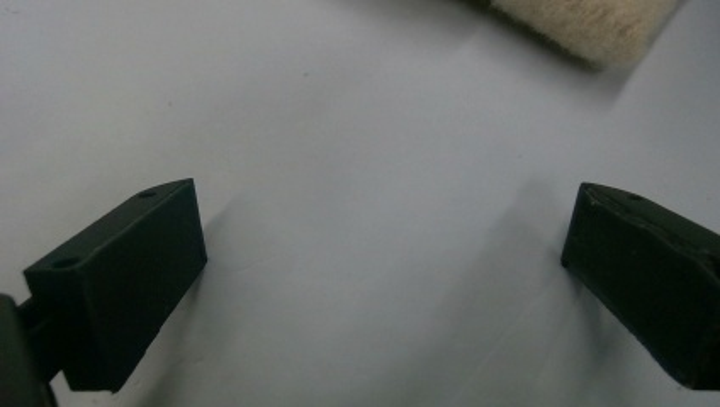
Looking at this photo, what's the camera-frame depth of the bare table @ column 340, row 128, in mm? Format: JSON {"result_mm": 114}
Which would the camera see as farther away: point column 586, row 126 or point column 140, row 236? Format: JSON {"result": "point column 586, row 126"}
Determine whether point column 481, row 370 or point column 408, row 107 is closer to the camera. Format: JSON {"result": "point column 481, row 370"}
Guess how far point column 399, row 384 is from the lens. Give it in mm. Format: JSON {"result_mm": 85}
